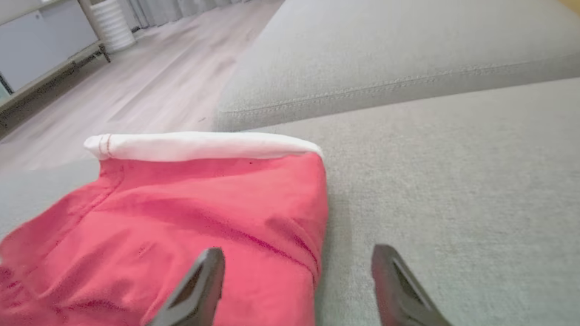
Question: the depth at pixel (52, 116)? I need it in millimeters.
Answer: Depth: 2137 mm.

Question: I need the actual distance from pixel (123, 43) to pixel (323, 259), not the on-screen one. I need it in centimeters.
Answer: That's roughly 344.5 cm.

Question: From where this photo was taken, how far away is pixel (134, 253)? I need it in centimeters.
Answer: Pixel (134, 253) sits about 14.7 cm away.

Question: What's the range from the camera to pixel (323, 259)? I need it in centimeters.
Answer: Its depth is about 19.2 cm.

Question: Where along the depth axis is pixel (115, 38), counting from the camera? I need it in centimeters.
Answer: It's roughly 313.2 cm from the lens.

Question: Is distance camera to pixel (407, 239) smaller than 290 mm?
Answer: Yes

